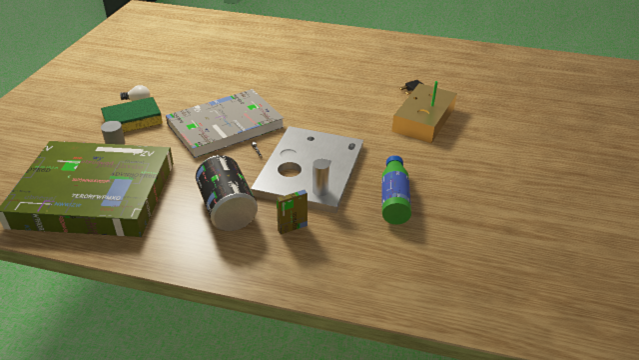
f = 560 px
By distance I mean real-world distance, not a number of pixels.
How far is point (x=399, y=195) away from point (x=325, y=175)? 4.8 inches
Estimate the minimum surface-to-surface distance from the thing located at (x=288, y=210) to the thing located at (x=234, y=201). 1.3 inches
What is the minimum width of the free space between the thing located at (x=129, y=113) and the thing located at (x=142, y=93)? 0.3 inches
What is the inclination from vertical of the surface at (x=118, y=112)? 90°
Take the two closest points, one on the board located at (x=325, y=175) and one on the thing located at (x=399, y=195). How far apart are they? 2.1 inches
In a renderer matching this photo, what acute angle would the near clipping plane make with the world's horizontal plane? 51°
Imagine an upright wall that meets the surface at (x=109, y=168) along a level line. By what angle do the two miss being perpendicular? 0°
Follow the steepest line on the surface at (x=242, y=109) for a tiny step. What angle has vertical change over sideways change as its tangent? 0°
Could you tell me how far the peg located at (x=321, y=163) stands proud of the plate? 2.2 inches
